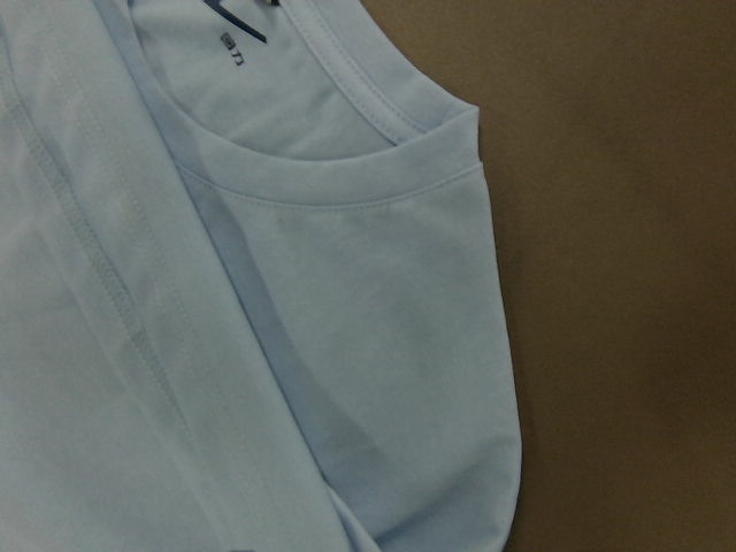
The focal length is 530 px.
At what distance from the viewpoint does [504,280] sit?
0.593 ft

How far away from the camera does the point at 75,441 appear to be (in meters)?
0.211

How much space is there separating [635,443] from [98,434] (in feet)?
0.644

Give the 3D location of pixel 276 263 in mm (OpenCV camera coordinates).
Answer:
(-34, -4, 196)

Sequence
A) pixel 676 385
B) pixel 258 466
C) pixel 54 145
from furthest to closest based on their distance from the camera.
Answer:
pixel 54 145, pixel 258 466, pixel 676 385

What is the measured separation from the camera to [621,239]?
0.174 metres

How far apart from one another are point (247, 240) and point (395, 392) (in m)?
0.078

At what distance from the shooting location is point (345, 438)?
0.189 meters

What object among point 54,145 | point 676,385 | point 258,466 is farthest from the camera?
point 54,145

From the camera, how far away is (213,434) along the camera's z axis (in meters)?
0.199

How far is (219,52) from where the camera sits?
205mm

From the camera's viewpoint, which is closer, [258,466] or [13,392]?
[258,466]

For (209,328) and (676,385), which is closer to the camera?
(676,385)

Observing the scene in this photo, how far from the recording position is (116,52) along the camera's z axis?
0.701 feet

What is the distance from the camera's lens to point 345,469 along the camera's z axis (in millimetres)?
189

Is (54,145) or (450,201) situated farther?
(54,145)

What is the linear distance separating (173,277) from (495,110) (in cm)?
13.4

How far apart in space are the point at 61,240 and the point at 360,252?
0.125 m

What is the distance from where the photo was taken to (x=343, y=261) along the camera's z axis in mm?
191

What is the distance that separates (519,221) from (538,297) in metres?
0.026

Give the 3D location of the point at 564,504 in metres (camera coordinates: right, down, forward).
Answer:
(0.064, 0.076, 0.175)

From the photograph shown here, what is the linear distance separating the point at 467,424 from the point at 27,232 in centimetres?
19.2

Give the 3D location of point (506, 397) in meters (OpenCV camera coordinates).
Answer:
(0.046, 0.041, 0.178)
